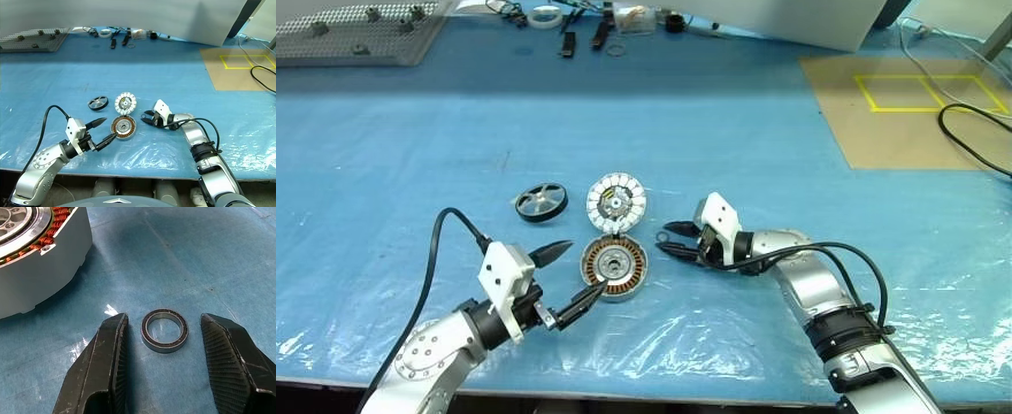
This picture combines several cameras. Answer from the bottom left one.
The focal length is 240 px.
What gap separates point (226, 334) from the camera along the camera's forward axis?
74mm

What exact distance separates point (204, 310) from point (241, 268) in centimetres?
3.6

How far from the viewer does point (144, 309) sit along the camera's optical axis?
112mm

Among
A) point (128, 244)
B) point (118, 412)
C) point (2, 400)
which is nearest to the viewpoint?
point (118, 412)

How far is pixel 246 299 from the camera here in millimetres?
114

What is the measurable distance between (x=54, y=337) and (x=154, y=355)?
0.04 metres

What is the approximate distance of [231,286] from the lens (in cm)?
11.8

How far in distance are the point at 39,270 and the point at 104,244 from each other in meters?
0.06

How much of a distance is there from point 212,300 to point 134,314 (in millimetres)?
38

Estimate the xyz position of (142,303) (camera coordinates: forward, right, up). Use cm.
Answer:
(11.4, 0.2, 0.3)

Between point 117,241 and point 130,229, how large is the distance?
0.048 feet

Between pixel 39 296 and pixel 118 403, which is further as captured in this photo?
pixel 39 296

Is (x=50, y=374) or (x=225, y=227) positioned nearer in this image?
(x=50, y=374)

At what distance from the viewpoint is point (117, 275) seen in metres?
0.12

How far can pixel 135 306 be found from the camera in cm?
11.3

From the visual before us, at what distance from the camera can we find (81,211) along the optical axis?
10.8 cm

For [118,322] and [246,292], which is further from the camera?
[246,292]

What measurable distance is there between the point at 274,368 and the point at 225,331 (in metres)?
0.02

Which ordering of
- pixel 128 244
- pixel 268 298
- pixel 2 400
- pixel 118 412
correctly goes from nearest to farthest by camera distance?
pixel 118 412 → pixel 2 400 → pixel 268 298 → pixel 128 244

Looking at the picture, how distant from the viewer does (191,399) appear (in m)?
0.09

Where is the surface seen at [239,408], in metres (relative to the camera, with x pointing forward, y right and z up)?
(0.064, 0.027, -0.026)

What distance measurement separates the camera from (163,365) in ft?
0.32

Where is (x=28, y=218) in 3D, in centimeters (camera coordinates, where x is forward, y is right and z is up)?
(11.0, -5.1, 4.3)
